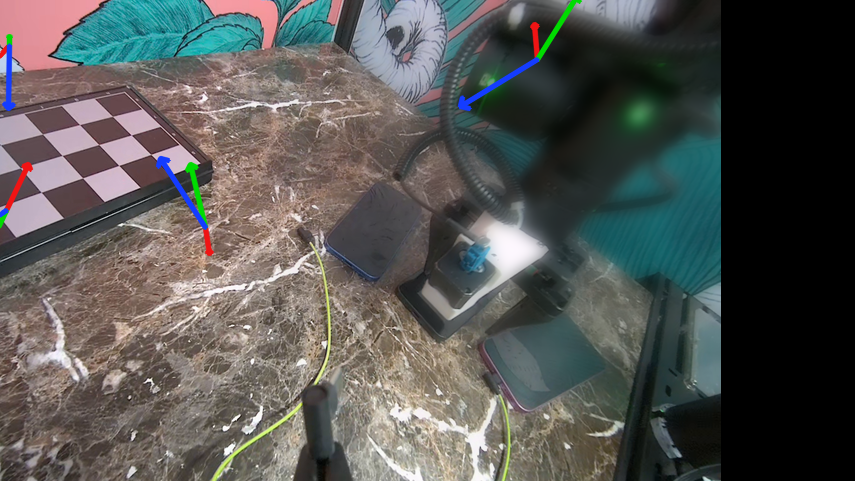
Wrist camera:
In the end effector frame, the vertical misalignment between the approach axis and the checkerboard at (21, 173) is four centimetres up.
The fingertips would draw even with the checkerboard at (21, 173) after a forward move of twenty-one centimetres.
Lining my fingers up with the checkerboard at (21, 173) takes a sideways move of twenty-five centimetres to the left.
